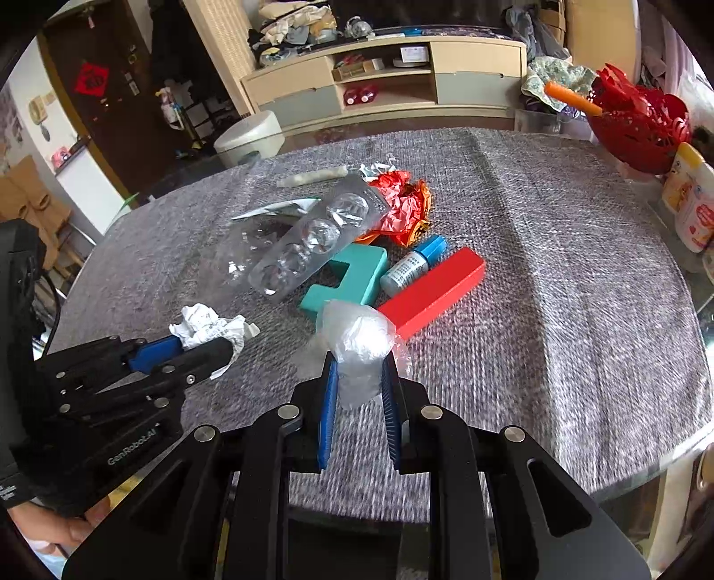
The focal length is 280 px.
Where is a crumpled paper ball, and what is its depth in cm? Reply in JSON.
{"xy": [208, 324], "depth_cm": 15.1}
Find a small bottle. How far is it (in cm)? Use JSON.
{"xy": [413, 266], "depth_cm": 17.7}
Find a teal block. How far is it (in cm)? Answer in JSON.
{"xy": [353, 277], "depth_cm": 17.9}
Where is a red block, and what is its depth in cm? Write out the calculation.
Position in the image: (435, 290)
Edges: (423, 275), (448, 309)
Size in the image = √((448 - 423)² + (309 - 275)²) = 42 px
Real size ≈ 2.6 cm
Depth = focal length · real size / size in the image = 280 · 2.6 / 42 = 17.3 cm
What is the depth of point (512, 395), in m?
0.13
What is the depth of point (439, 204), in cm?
22.9
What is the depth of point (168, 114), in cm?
140.5
